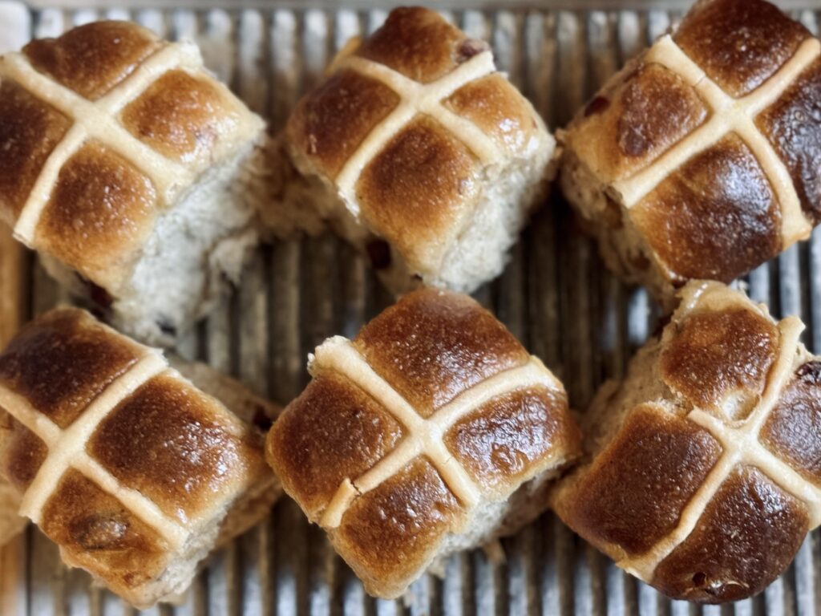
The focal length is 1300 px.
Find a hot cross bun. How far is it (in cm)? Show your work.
Pixel: (422, 437)
Opposite edges: (309, 516), (538, 361)
Size in pixels = √((538 − 309)² + (516 − 361)²) = 277 px
Actual size ≈ 7.0 cm
Depth = focal length × actual size ÷ size in pixels = 1300 × 7.0 ÷ 277 = 32.9 cm
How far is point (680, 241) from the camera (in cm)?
33.7
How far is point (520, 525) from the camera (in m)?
0.37
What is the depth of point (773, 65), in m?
0.34
